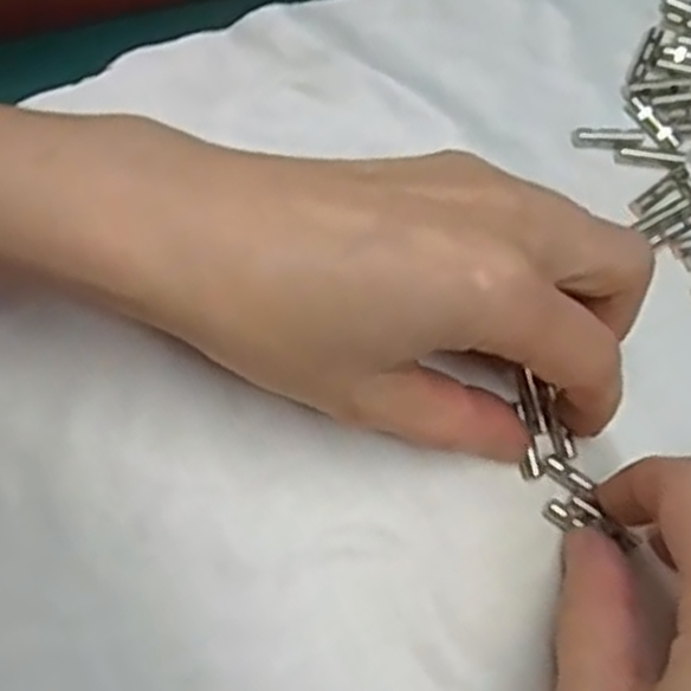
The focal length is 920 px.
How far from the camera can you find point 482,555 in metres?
0.244

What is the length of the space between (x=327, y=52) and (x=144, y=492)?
0.143 m

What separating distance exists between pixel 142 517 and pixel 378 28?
16.4 centimetres

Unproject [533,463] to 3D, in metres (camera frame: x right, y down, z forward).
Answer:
(0.049, 0.030, 0.249)

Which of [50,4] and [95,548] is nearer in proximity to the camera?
[95,548]

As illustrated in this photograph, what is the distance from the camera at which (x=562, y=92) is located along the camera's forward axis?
28.8cm

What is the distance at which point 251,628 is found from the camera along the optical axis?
9.19 inches

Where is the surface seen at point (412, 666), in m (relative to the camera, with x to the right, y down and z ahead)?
(0.016, 0.078, 0.234)

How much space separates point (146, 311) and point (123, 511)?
2.50 inches

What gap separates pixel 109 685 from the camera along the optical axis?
0.226 m

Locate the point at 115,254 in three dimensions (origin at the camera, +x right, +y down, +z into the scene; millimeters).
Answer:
(-49, -19, 191)

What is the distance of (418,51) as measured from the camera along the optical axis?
28.7cm

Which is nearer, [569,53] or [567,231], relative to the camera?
[567,231]

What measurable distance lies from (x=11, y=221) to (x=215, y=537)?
0.316ft

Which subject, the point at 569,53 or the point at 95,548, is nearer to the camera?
the point at 95,548

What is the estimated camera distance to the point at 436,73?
0.286 metres

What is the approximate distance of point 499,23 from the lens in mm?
293

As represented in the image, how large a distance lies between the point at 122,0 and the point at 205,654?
192 millimetres

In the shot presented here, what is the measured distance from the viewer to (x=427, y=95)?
0.284 m

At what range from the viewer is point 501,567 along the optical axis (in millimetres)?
244

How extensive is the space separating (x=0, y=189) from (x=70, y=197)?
0.052ft
